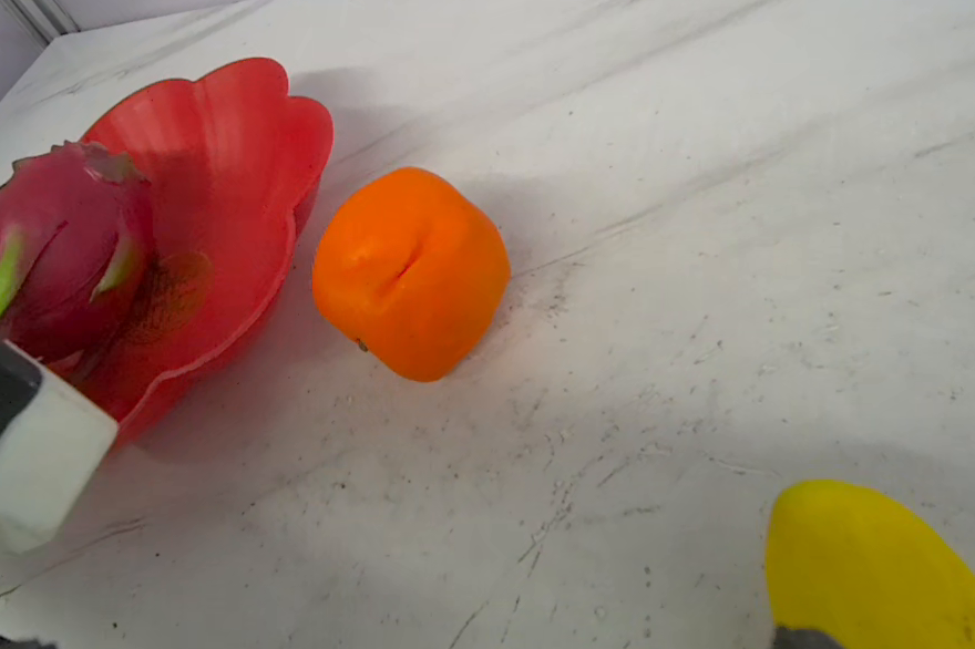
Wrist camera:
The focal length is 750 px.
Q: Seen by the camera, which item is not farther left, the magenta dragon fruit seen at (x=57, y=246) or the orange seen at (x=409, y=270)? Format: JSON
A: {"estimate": "the orange"}
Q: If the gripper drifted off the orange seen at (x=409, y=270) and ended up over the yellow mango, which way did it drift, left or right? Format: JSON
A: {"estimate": "right"}
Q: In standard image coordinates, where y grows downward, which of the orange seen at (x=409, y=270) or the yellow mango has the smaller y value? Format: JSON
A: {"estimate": "the orange"}
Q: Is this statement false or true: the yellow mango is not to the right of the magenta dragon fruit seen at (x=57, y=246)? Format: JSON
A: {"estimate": "false"}
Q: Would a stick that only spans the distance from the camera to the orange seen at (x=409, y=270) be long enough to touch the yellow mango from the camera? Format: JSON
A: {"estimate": "yes"}
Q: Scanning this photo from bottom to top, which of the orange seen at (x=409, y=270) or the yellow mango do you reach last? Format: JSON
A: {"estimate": "the orange"}
